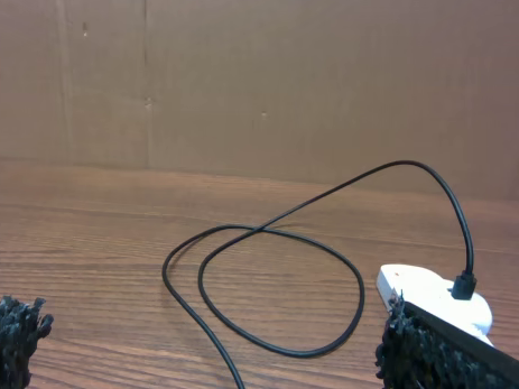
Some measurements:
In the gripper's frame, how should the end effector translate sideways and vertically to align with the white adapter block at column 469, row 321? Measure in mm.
Right 198 mm and down 141 mm.
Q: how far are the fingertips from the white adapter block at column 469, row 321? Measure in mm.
281 mm.
